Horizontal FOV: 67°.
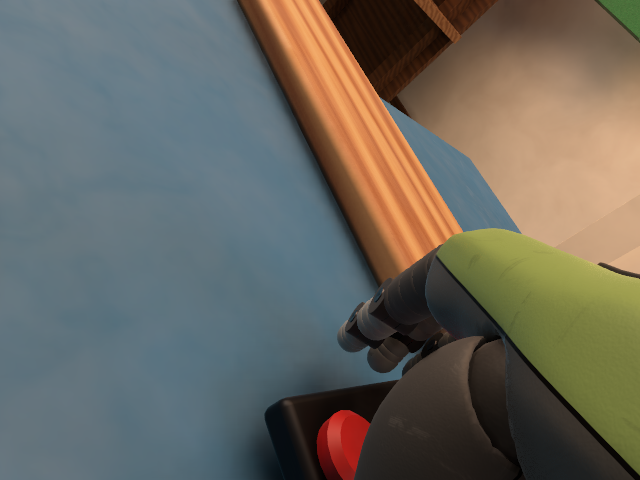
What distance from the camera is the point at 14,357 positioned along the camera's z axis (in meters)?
0.13

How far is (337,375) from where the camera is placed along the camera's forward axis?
231mm

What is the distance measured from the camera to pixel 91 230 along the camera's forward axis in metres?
0.18

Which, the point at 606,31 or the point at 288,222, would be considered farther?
the point at 606,31

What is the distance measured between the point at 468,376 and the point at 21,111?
19.0 cm

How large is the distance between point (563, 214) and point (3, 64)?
3650mm

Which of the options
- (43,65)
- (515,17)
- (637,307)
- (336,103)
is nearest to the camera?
(637,307)

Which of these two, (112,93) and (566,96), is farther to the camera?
(566,96)

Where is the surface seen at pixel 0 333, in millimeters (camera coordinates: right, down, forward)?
(-89, 26, 135)

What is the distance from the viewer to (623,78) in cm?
324.1

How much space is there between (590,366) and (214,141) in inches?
9.70

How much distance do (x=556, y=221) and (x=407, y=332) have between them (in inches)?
141.57

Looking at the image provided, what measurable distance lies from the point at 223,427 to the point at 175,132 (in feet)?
0.51

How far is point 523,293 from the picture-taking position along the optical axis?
8.7cm

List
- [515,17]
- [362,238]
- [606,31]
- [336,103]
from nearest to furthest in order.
[362,238]
[336,103]
[606,31]
[515,17]

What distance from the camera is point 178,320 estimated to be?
0.18 metres

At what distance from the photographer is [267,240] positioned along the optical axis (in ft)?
0.84

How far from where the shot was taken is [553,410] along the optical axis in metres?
0.07

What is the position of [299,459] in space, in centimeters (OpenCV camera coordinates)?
(-0.7, 7.1, 15.6)

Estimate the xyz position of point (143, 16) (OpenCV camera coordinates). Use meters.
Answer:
(-0.112, -0.142, 0.307)

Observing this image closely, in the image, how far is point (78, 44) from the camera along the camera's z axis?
0.789 feet

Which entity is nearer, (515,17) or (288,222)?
(288,222)

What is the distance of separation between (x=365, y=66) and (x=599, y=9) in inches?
65.74
